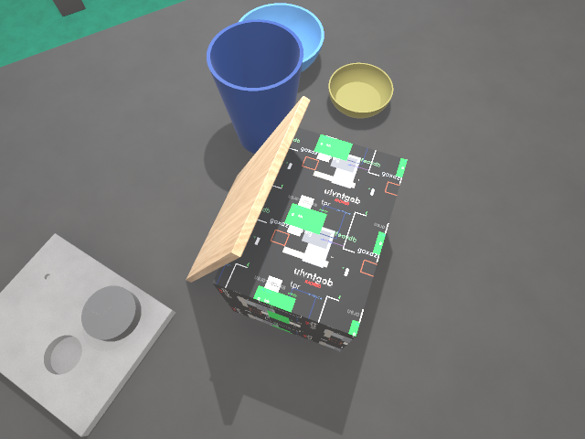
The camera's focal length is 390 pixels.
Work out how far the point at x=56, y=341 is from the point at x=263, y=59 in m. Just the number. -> 0.301
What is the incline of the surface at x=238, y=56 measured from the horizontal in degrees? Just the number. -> 83
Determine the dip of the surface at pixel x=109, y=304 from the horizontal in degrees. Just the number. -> 0
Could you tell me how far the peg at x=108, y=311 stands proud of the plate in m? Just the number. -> 0.013
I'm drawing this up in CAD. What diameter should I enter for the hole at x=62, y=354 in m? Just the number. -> 0.030
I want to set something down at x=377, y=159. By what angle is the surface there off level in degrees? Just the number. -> 0
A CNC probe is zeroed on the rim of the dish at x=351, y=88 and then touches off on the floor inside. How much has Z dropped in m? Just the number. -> 0.018
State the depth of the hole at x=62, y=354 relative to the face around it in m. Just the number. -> 0.009
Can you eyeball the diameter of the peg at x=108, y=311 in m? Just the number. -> 0.043
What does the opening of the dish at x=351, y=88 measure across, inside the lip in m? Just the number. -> 0.064
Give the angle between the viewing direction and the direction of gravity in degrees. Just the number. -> 24
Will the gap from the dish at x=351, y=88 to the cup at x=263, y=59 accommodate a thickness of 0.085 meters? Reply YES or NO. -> NO
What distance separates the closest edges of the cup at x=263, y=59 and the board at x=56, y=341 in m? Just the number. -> 0.166
